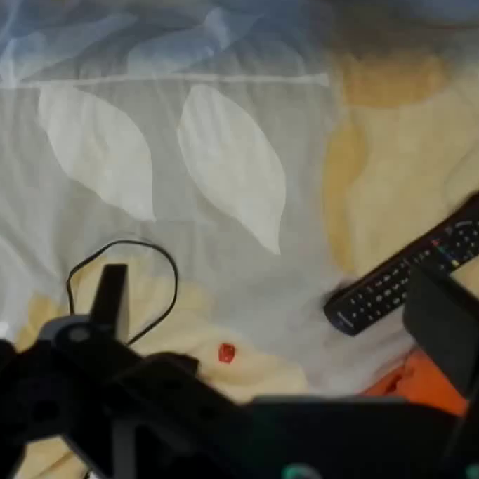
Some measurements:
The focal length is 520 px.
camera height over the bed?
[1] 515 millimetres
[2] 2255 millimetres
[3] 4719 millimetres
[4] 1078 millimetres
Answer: 1
